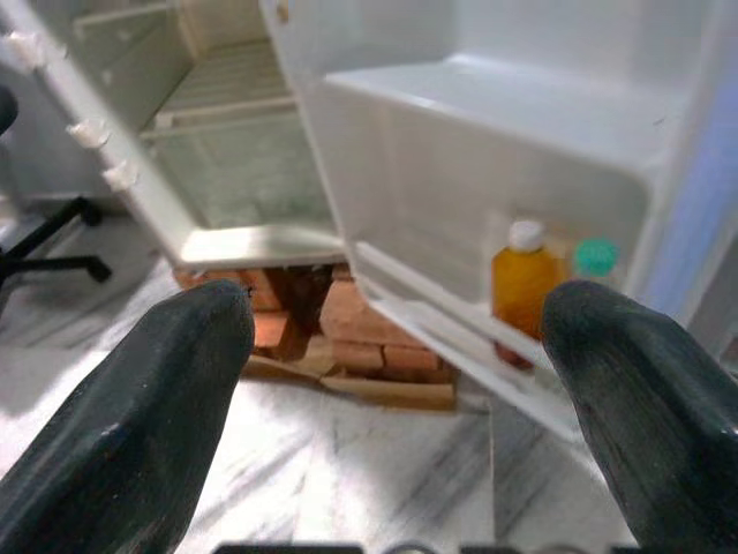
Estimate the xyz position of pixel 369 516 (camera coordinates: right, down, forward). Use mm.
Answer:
(1, 402, 784)

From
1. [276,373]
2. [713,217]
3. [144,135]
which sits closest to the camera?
[713,217]

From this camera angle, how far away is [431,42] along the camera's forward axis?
403 mm

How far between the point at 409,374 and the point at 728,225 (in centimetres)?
63.3

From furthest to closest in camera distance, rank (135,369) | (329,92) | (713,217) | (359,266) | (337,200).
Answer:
(359,266) → (337,200) → (329,92) → (713,217) → (135,369)

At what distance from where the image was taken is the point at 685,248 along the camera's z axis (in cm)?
30.6

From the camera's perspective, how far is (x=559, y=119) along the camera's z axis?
0.32 metres

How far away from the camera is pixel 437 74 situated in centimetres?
39.3

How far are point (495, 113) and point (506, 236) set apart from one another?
17.8 cm

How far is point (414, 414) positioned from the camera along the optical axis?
0.89 metres

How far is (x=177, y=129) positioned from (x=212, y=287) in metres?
0.80

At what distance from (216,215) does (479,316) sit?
0.62 m

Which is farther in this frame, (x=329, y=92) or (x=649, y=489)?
(x=329, y=92)

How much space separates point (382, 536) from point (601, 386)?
2.601ft

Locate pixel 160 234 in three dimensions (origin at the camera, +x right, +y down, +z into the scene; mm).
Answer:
(-385, -79, 863)

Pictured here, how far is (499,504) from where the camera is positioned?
0.76m

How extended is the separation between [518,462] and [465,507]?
0.12m

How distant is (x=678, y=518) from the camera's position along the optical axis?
6.2 centimetres

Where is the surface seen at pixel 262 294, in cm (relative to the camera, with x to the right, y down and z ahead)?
(-22.6, 3.7, 99.1)

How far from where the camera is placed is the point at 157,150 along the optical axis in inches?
32.46

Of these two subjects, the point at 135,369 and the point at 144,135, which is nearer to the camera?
the point at 135,369

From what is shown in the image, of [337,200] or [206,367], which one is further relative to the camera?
[337,200]

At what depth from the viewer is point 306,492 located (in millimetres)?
830
